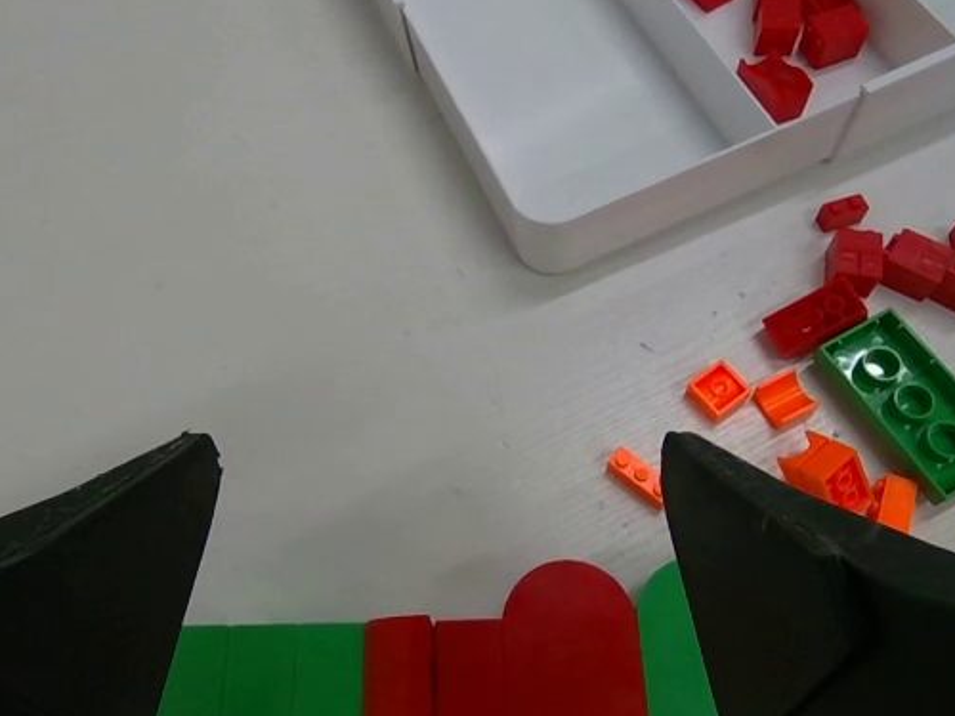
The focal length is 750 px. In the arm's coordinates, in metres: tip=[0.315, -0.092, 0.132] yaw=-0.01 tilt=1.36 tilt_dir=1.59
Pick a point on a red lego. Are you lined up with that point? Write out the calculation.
Red lego: pixel (806, 323)
Going straight down, the gripper lands at: (495, 575)
Offset right in the picture: about 0.117 m
Offset up in the picture: about 0.083 m
Picture right, in the arm's axes = (cos(yaw), sin(yaw)) = (cos(-0.01), sin(-0.01)) = (1.000, -0.010)
Picture up, in the arm's axes = (-sin(yaw), cos(yaw)) = (0.010, 1.000)
Move = offset right * picture right + offset up * picture up = 0.117 * (1.000, -0.010) + 0.083 * (0.010, 1.000) = (0.118, 0.082) m
Target = tip + move = (0.315, -0.092) + (0.118, 0.082) = (0.433, -0.010) m
Distance to move = sqrt(0.118^2 + 0.082^2) = 0.144 m
Lined up (within 0.02 m)? 0.144 >= 0.02, so no
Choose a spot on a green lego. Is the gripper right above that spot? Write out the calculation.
Green lego: pixel (883, 367)
Going straight down, the gripper lands at: (495, 575)
Offset right in the picture: about 0.141 m
Offset up in the picture: about 0.066 m
Picture right, in the arm's axes = (cos(yaw), sin(yaw)) = (cos(-0.01), sin(-0.01)) = (1.000, -0.010)
Picture up, in the arm's axes = (-sin(yaw), cos(yaw)) = (0.010, 1.000)
Move = offset right * picture right + offset up * picture up = 0.141 * (1.000, -0.010) + 0.066 * (0.010, 1.000) = (0.142, 0.065) m
Target = tip + move = (0.315, -0.092) + (0.142, 0.065) = (0.457, -0.027) m
Distance to move = sqrt(0.142^2 + 0.065^2) = 0.156 m
Lined up (within 0.02 m)? 0.156 >= 0.02, so no
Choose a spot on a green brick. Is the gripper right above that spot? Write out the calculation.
Green brick: pixel (679, 692)
Going straight down, the gripper lands at: (495, 575)
Offset right in the picture: about 0.053 m
Offset up in the picture: about -0.040 m
Picture right, in the arm's axes = (cos(yaw), sin(yaw)) = (cos(-0.01), sin(-0.01)) = (1.000, -0.010)
Picture up, in the arm's axes = (-sin(yaw), cos(yaw)) = (0.010, 1.000)
Move = offset right * picture right + offset up * picture up = 0.053 * (1.000, -0.010) + (-0.040) * (0.010, 1.000) = (0.053, -0.041) m
Target = tip + move = (0.315, -0.092) + (0.053, -0.041) = (0.368, -0.133) m
Distance to move = sqrt(0.053^2 + (-0.041)^2) = 0.067 m
Lined up (within 0.02 m)? 0.067 >= 0.02, so no
